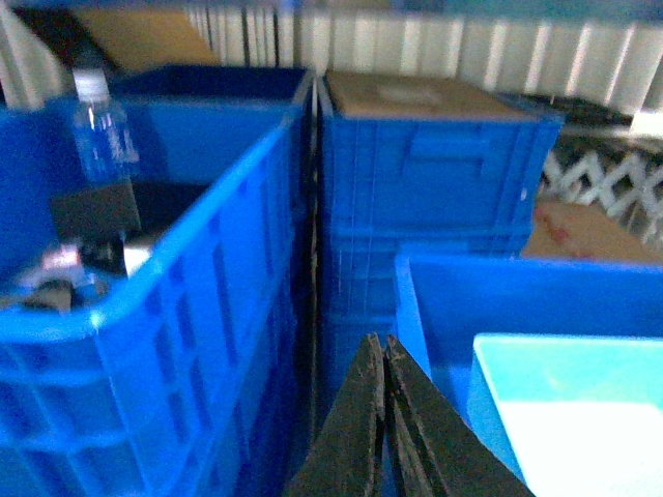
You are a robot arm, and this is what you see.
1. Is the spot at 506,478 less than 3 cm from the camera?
nope
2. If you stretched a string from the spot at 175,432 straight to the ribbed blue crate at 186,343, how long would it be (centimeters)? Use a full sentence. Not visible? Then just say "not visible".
The distance separating the spot at 175,432 and the ribbed blue crate at 186,343 is roughly 5.4 cm.
